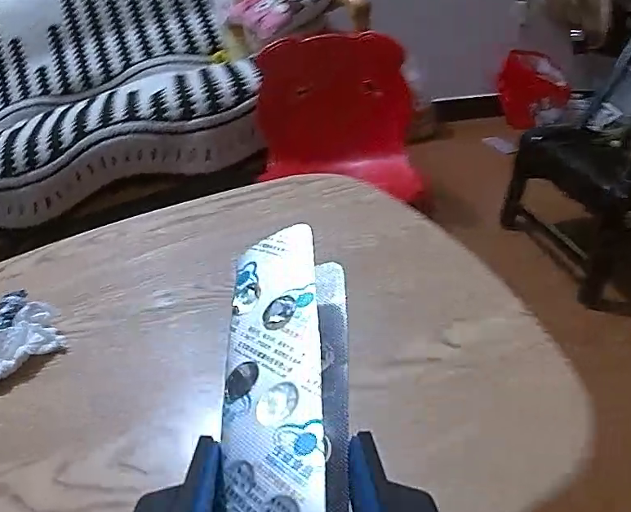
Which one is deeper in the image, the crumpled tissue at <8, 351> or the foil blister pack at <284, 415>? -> the crumpled tissue
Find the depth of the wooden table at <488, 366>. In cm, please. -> 34.4 cm
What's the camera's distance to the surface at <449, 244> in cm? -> 48.7 cm
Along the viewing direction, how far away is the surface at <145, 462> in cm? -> 29.9 cm
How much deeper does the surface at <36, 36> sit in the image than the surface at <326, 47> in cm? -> 31.7 cm
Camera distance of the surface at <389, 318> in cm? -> 40.1 cm
